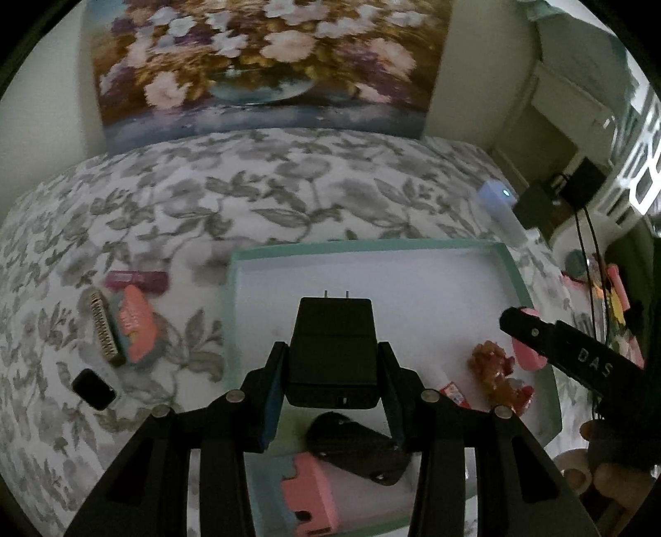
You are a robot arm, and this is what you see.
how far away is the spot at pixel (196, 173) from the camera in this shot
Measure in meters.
0.281 meters, roughly.
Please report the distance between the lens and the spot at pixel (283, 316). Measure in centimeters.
20.5 centimeters from the camera.
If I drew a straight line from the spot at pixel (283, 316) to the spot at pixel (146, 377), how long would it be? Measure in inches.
Somewhere around 5.3 inches.
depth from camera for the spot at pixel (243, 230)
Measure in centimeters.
I'd say 24.4 centimeters.
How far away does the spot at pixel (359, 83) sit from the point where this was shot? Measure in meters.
Looks like 0.305 meters.
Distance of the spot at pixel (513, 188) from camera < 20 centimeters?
Nope.
